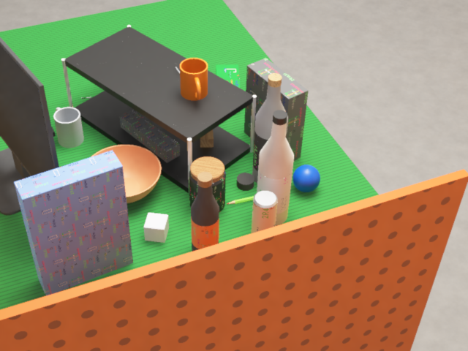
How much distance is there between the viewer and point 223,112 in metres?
1.707

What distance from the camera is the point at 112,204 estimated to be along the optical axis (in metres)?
1.451

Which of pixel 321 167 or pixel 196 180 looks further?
pixel 321 167

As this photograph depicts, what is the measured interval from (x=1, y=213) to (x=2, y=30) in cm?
204.6

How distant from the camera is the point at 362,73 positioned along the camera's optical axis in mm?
3303

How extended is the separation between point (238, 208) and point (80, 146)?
45.9cm

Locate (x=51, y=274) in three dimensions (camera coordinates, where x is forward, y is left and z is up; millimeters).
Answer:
(1490, 375, -204)

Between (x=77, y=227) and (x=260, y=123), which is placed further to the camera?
(x=260, y=123)

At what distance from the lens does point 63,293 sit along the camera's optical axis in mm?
1197

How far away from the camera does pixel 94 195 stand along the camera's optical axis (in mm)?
1410

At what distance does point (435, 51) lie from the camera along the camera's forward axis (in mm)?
3449

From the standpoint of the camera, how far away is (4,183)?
1.756 meters

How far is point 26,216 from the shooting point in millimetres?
1357

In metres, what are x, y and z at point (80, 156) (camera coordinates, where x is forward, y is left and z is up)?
(1.849, 0.391, 0.049)

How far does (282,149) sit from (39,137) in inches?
19.77

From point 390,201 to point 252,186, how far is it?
46.8 cm
